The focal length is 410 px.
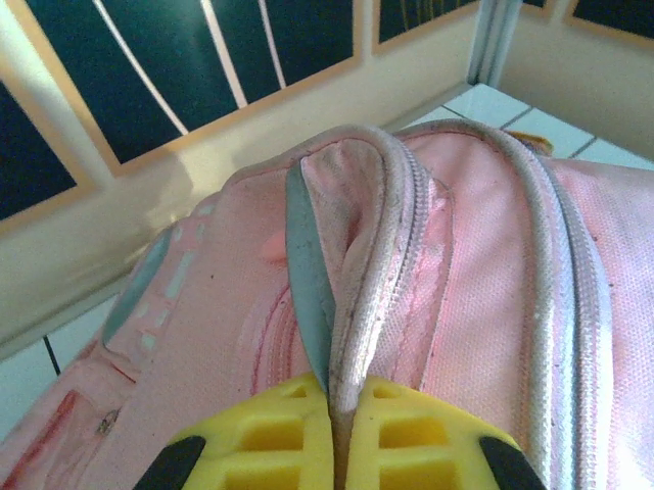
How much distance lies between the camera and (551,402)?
0.085 meters

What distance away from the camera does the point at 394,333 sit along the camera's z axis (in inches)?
3.59

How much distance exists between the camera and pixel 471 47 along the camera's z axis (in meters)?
0.651

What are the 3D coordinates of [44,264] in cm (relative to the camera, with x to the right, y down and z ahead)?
(-28.2, 1.8, 40.2)

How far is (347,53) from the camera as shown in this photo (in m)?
0.498

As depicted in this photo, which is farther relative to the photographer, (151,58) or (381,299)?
(151,58)

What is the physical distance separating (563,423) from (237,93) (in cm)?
43.0

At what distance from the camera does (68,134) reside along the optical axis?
0.352 meters

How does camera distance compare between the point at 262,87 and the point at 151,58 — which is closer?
the point at 151,58

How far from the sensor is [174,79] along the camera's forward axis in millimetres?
383

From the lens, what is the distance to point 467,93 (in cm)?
63.8

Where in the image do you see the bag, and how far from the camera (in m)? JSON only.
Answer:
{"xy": [368, 235], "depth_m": 0.090}

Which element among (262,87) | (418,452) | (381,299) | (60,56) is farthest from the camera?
(262,87)

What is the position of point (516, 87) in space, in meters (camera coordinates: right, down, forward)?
(0.316, -0.265, 0.663)

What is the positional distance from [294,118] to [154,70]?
181 millimetres

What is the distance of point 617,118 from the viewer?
22.26 inches

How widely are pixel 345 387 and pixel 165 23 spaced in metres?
0.381

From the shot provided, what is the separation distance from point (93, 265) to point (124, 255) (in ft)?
0.107
